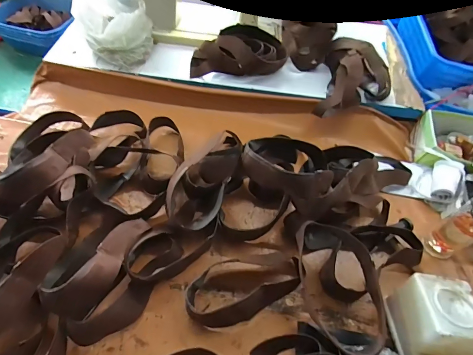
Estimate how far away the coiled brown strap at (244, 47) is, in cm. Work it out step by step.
Endpoints: (191, 58), (287, 55)
Real span ≈ 30.9 cm
Span in pixels = √((287 − 191)² + (58 − 55)²) = 96 px
Focal length ≈ 310 px
Depth = focal length × real span / span in pixels = 310 × 30.9 / 96 = 99.8 cm
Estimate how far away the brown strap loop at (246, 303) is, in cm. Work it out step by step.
Endpoints: (185, 303), (299, 276)
Real span ≈ 24.6 cm
Span in pixels = √((299 − 185)² + (303 − 276)²) = 117 px
Depth = focal length × real span / span in pixels = 310 × 24.6 / 117 = 65.2 cm
